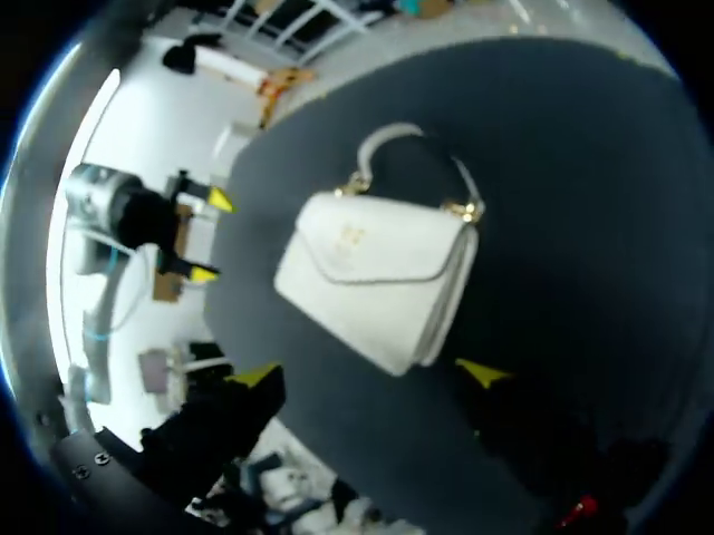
### Need to know how much deeper point column 307, row 235 is than point column 555, row 193. (Unit: inches) Just the number.
4.3

### Need to know how much deeper point column 183, row 334 is than point column 472, row 444. (Unit: inches) Just the number.
77.0

### Need to know how much deeper point column 222, row 309 is than the bag near column 379, row 273. (Unit: inches) Just the number.
16.5

### In this picture, how far from the camera is point column 422, row 301 in inches? Just the number.
6.7

### distance camera point column 529, row 213
(Unit: inches) Just the number.
6.6

